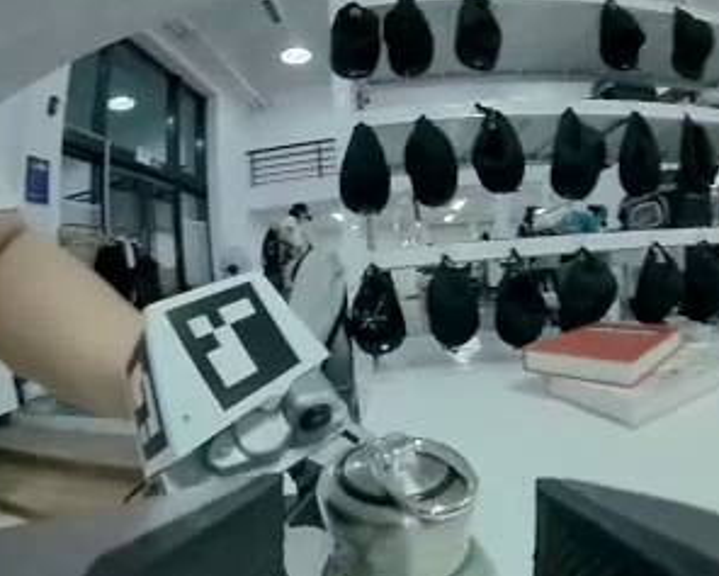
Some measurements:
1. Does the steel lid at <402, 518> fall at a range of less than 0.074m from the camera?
no
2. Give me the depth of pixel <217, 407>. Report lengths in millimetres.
Close to 143mm.
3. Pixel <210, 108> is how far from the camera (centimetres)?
Estimated at 626.4cm.
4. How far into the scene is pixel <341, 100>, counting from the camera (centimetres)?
Somewhere near 104.3cm.
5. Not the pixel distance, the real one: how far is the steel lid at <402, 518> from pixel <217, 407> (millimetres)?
They're about 87mm apart.
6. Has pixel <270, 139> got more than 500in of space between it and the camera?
no
